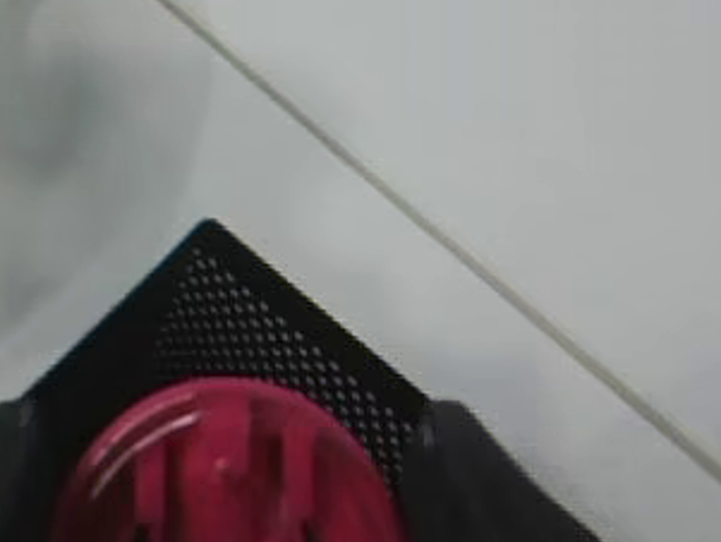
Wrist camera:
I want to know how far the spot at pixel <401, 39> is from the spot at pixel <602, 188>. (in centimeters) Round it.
7cm
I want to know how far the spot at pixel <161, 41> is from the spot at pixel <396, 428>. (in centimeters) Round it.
17cm
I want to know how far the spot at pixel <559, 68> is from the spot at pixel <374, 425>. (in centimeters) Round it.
20cm
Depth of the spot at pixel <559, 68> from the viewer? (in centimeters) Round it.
34cm
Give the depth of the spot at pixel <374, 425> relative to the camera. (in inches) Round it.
6in
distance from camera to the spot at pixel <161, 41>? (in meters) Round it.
0.31m
